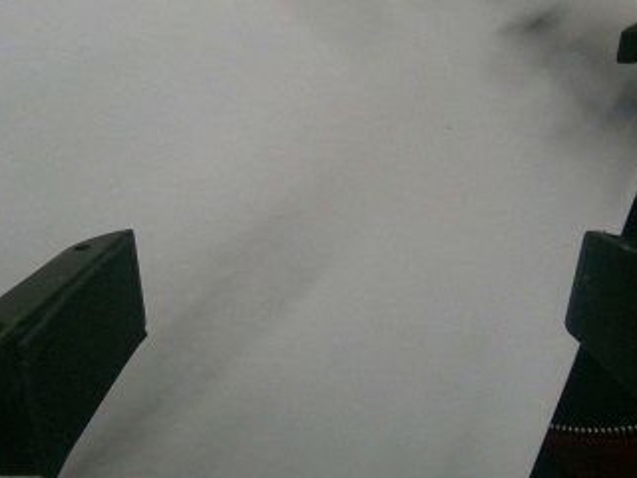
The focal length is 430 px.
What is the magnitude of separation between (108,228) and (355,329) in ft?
0.306

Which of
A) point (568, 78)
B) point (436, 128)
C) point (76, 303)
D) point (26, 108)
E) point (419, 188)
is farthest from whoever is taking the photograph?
point (568, 78)

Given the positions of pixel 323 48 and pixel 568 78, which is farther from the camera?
pixel 568 78

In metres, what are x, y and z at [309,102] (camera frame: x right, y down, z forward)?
(-0.004, -0.062, 0.196)

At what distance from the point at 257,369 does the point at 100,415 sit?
47 millimetres

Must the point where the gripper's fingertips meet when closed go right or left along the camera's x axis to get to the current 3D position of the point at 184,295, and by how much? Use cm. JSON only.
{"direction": "left", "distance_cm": 5.2}

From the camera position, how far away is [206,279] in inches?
5.76

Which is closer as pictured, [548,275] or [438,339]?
[438,339]

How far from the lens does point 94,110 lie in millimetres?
154

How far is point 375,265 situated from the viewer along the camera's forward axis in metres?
0.176

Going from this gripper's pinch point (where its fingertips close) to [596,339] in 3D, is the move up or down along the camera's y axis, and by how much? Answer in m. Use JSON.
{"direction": "down", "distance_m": 0.018}

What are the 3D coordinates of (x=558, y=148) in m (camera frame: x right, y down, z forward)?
(0.145, -0.055, 0.263)

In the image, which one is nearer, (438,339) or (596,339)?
(596,339)

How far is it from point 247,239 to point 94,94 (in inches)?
3.06

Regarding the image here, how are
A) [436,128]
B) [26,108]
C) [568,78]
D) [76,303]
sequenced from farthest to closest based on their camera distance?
[568,78] > [436,128] > [26,108] > [76,303]

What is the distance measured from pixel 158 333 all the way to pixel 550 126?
10.11 inches

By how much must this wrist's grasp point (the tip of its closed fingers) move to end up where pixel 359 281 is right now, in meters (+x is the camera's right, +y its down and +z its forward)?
(0.009, 0.015, 0.059)

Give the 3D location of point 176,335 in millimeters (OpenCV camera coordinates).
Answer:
(-45, 31, 136)

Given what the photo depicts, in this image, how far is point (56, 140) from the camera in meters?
0.144

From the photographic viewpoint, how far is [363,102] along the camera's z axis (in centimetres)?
21.0

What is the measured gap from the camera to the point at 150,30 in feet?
0.580

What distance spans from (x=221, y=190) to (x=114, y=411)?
3.21 inches

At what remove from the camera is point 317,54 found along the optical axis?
8.30 inches

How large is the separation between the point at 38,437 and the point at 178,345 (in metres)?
0.075

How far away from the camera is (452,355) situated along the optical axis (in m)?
0.175

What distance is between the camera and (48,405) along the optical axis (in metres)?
0.062

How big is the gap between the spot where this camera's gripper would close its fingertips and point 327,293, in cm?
5.4
